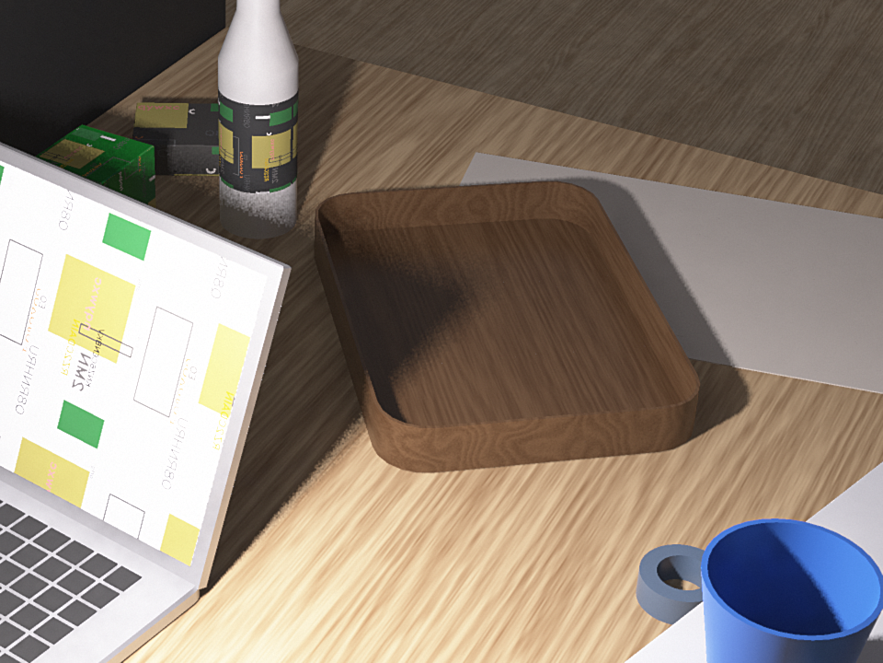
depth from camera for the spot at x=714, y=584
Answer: 0.96 meters
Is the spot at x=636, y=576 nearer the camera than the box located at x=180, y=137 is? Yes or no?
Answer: yes
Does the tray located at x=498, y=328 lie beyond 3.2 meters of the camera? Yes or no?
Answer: no
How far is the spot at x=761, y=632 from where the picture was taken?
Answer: 0.90 meters
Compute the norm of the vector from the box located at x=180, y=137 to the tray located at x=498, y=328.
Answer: 0.34 meters
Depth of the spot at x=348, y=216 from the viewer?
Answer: 1.49 meters
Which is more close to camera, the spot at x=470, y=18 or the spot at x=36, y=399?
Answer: the spot at x=36, y=399
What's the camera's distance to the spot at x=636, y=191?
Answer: 1.59 meters
